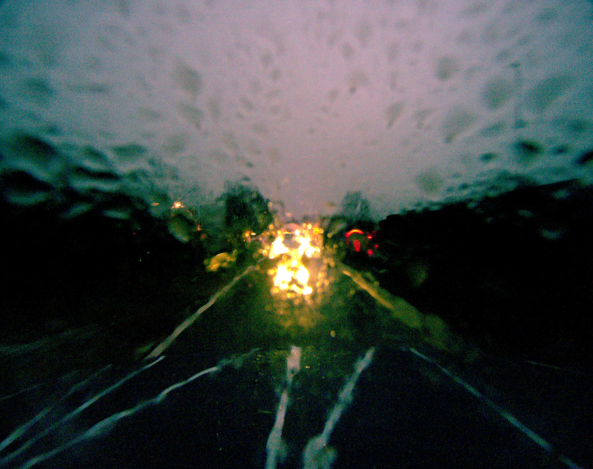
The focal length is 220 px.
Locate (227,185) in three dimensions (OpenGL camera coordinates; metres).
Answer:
(-7.29, 5.15, -23.80)

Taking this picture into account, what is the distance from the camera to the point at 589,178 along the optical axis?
839 cm

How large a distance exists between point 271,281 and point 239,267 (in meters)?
4.07

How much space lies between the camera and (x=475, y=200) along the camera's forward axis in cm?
1381

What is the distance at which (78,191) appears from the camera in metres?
8.58

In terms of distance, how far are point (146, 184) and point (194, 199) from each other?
4644mm

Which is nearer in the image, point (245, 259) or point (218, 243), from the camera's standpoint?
point (218, 243)

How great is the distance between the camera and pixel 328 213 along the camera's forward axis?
2703 cm

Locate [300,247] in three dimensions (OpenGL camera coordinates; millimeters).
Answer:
(194, -705, -11956)

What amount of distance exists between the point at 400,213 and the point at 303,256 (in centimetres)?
1694

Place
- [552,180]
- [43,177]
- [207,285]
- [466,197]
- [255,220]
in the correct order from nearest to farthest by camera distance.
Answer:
[207,285], [43,177], [552,180], [466,197], [255,220]

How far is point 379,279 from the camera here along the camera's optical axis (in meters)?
6.74

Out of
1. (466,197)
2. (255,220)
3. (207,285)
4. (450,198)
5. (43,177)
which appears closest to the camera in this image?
(207,285)

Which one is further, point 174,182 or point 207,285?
point 174,182

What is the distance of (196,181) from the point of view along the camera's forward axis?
638 inches

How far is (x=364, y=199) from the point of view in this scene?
34.5 feet

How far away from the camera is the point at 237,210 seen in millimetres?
21269

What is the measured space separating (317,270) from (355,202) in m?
3.88

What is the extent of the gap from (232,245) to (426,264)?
1574 centimetres

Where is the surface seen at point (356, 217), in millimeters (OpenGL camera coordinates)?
(2749, 783, -10389)

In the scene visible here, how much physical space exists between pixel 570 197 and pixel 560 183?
687 millimetres

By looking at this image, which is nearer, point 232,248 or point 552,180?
point 552,180

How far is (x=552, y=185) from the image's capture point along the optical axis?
31.7 ft
